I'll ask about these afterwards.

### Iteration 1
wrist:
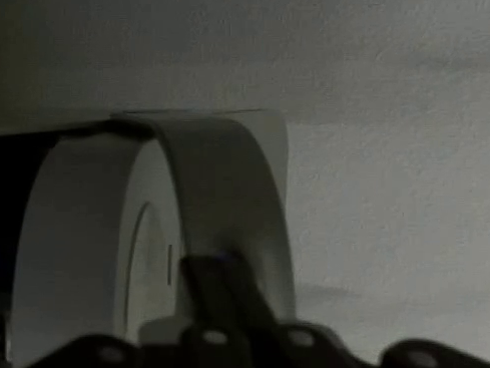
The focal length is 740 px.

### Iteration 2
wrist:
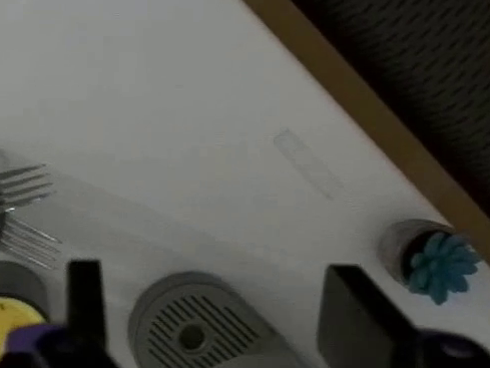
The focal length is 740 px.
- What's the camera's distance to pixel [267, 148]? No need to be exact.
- 665 mm
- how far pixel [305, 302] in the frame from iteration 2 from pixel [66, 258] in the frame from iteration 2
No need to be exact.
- 225 mm
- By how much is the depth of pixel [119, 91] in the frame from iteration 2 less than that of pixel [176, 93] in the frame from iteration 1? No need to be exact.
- 126 mm
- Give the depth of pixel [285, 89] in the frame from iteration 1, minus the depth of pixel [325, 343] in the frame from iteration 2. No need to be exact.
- 528 mm
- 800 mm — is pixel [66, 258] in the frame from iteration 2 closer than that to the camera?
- Yes
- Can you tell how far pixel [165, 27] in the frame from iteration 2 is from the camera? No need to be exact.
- 623 mm
